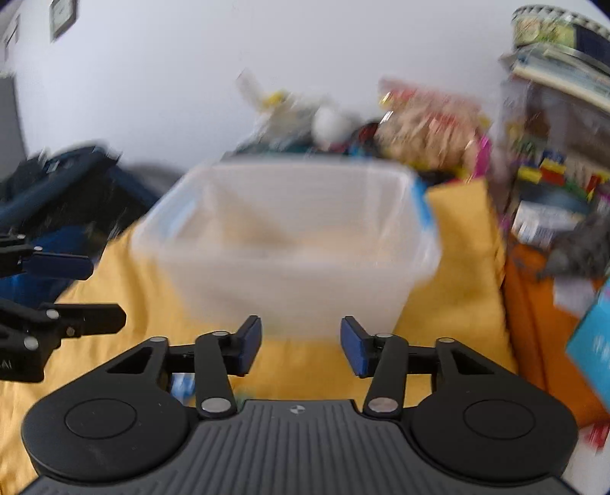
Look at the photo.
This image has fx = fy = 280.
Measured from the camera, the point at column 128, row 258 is 40.1 centimeters away.
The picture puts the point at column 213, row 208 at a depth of 37.0 centimeters.
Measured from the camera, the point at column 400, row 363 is 7.6 centimeters away.
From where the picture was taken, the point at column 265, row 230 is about 39.7 centimeters away.
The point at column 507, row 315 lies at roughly 30.9 centimeters from the camera.
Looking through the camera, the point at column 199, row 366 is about 7.2 centimeters away.
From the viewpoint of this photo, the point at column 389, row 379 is 6.8 centimeters away.
